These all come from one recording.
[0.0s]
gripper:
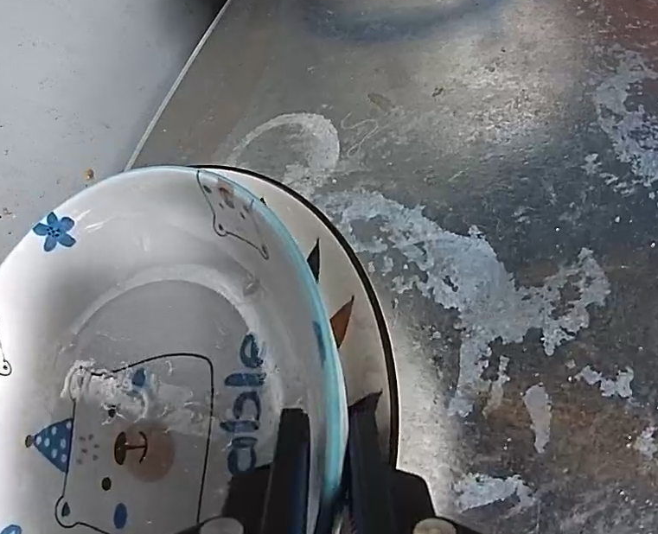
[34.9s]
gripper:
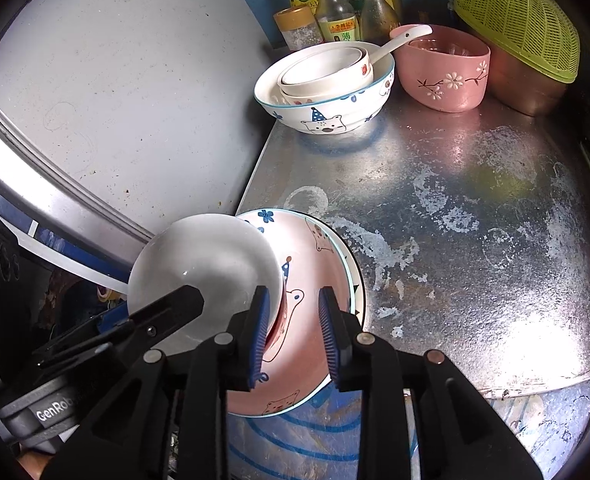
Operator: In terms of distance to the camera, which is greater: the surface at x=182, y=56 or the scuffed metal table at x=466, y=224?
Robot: The surface at x=182, y=56, I'd say.
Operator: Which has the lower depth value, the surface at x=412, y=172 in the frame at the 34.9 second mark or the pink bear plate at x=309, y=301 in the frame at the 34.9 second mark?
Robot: The nearer one is the pink bear plate at x=309, y=301 in the frame at the 34.9 second mark.
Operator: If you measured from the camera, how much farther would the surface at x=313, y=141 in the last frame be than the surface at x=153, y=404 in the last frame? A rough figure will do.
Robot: About 28 centimetres.
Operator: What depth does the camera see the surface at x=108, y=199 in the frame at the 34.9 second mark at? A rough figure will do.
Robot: Close to 20 centimetres.
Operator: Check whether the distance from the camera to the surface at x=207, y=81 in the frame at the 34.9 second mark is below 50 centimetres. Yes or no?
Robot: Yes.
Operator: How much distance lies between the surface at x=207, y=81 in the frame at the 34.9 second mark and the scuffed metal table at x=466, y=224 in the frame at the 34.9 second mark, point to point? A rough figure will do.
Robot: The distance is about 40 centimetres.
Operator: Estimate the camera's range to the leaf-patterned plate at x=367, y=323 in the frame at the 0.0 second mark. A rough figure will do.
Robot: Somewhere near 13 centimetres.
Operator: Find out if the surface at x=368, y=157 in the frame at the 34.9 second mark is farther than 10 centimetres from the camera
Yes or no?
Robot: Yes.
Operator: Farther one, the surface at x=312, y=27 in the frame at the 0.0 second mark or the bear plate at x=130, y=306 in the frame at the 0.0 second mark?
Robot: The surface at x=312, y=27 in the frame at the 0.0 second mark is further away.
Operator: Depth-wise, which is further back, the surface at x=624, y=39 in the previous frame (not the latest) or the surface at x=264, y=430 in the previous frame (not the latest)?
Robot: The farther one is the surface at x=624, y=39 in the previous frame (not the latest).
